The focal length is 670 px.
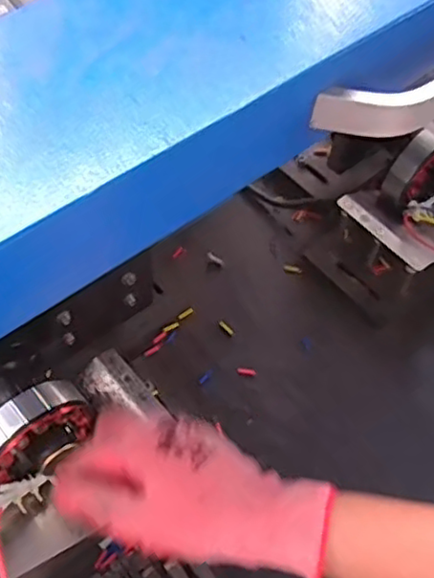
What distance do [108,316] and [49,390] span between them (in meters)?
0.103

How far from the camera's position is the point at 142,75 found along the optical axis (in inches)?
10.08

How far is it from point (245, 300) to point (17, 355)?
0.766ft

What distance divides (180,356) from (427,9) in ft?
1.169

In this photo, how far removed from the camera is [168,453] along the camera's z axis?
14.27 inches

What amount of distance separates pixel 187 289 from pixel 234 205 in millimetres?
119

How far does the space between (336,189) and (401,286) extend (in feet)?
0.440

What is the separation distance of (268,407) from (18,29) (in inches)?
15.67

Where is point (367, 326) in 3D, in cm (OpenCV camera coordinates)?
(13.6, 3.6, 61.8)

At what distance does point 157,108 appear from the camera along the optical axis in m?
0.246

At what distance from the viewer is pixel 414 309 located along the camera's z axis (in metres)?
0.624

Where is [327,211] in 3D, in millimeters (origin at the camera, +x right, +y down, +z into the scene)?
(110, -76, 690)

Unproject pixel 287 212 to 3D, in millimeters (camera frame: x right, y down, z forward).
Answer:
(71, -76, 700)

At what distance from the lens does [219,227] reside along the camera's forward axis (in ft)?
2.265

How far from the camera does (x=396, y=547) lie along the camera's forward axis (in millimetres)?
331

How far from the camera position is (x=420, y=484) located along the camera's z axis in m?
0.559

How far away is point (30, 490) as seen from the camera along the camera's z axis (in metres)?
0.477

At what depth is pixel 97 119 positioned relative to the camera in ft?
0.794
